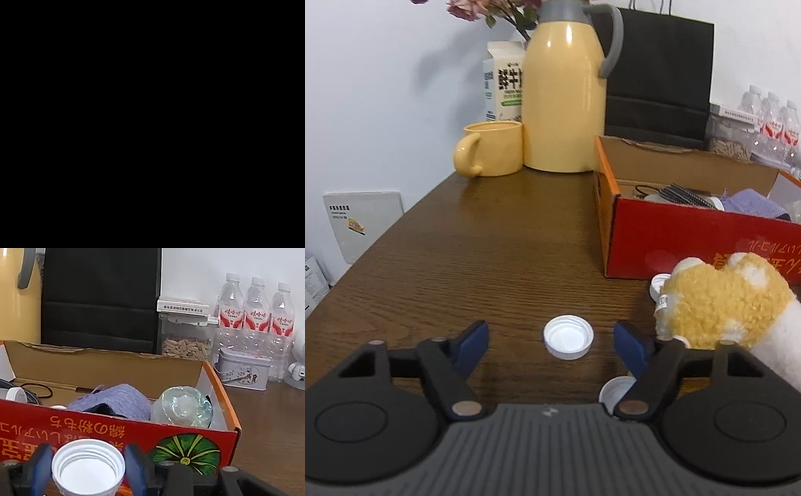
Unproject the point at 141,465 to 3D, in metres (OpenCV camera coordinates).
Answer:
(-0.003, 0.035, 0.107)

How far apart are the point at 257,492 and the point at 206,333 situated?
49.8 centimetres

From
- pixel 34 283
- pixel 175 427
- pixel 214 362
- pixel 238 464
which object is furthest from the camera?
pixel 214 362

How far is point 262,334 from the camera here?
62.6 cm

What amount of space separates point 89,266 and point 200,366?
0.33m

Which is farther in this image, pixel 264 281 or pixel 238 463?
pixel 264 281

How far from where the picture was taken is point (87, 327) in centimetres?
60.4

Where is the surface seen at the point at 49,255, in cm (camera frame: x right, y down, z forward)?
(-21.6, -25.8, 58.0)

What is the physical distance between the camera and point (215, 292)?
2.187ft

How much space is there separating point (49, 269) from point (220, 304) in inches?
15.17

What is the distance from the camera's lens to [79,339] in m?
0.61

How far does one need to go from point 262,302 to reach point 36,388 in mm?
518

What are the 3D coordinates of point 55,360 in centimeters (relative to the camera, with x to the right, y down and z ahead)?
(-15.1, -1.8, 44.1)

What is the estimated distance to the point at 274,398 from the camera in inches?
21.24

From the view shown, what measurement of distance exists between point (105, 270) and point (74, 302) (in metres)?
0.10

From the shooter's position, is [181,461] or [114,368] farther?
[114,368]

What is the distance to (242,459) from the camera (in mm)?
311

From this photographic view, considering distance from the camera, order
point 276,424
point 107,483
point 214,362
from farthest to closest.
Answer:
point 214,362, point 276,424, point 107,483

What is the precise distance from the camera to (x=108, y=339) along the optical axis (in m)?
0.60

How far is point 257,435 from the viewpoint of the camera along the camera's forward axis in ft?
1.23

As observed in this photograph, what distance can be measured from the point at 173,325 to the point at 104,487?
47.0 cm

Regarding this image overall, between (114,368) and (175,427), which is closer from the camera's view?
(175,427)

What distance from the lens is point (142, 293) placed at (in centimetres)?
57.3
